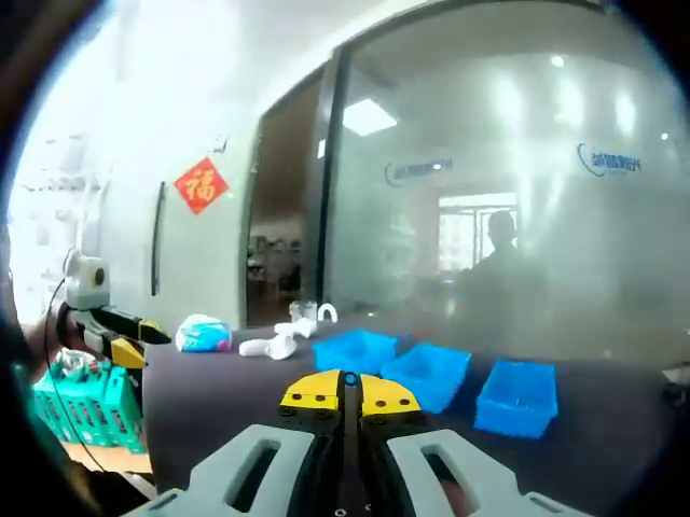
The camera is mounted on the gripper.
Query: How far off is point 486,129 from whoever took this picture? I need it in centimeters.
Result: 50.7 cm
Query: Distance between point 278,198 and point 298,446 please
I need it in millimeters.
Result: 1524 mm
